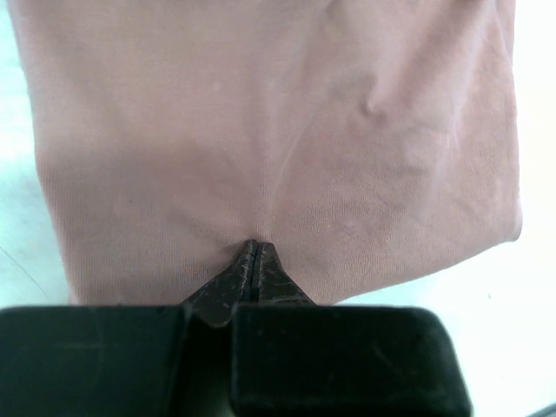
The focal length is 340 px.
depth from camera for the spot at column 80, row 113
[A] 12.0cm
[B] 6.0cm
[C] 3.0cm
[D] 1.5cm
A

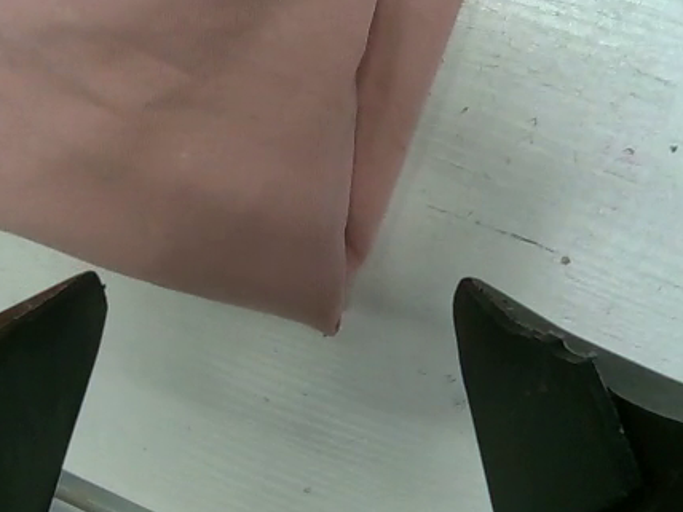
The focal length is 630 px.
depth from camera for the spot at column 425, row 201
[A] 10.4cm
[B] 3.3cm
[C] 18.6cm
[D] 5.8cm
C

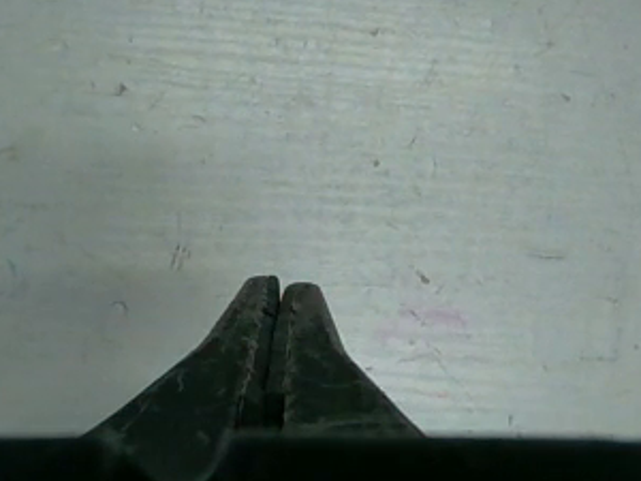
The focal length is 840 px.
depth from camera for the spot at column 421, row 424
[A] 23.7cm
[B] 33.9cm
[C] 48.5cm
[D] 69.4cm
A

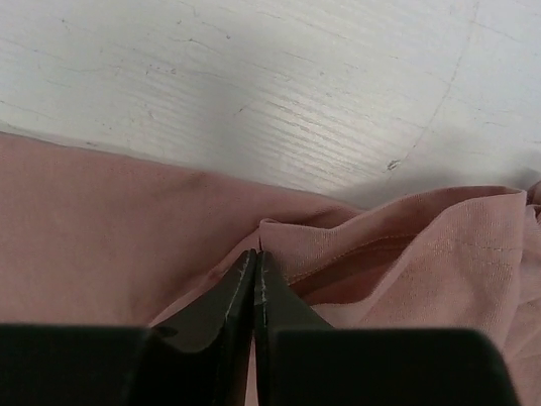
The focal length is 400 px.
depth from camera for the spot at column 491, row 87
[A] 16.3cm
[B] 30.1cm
A

